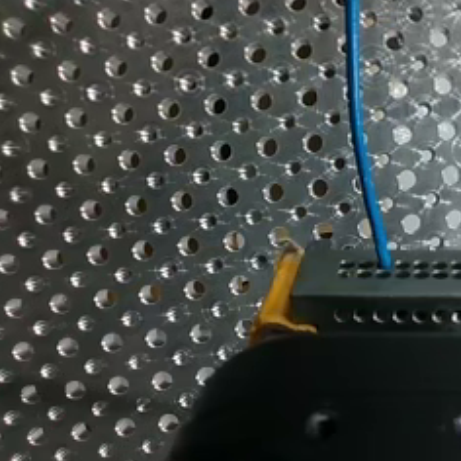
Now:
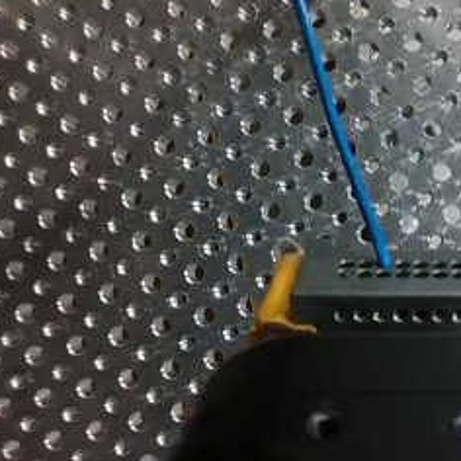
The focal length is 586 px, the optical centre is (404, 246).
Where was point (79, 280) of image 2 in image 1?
[45, 99]
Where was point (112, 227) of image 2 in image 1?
[85, 48]
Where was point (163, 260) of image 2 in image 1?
[136, 91]
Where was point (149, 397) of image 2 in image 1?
[111, 231]
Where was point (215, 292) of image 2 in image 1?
[189, 132]
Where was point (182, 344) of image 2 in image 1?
[150, 181]
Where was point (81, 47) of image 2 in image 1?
out of view
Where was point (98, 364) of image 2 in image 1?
[60, 190]
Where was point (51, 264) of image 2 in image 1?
[17, 79]
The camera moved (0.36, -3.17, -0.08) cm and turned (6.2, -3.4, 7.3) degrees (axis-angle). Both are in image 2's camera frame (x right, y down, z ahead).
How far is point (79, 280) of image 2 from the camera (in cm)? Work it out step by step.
In image 1: (45, 99)
Lens distortion: small
With the camera's turn undone = (45, 99) rotated by (-6.2, 3.4, -7.3) degrees = (86, 210)
Parallax in y = 210 - 280 = -70 px
Pixels from centre = 210 - 246 = -36 px
Depth = (focal length * move down - pixels from centre * move ahead) / parallax = (586 * (-3.17) - (-36) * (-0.08)) / (-70) = (-1857.62 - 2.88) / (-70) = -1860.5 / (-70) = 26.6 cm
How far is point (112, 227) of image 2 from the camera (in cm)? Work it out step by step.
In image 1: (85, 48)
Lens distortion: small
With the camera's turn undone = (85, 48) rotated by (-6.2, 3.4, -7.3) degrees = (119, 158)
Parallax in y = 158 - 227 = -69 px
Pixels from centre = 158 - 246 = -88 px
Depth = (focal length * move down - pixels from centre * move ahead) / parallax = (586 * (-3.17) - (-88) * (-0.08)) / (-69) = (-1857.62 - 7.04) / (-69) = -1864.66 / (-69) = 27.0 cm
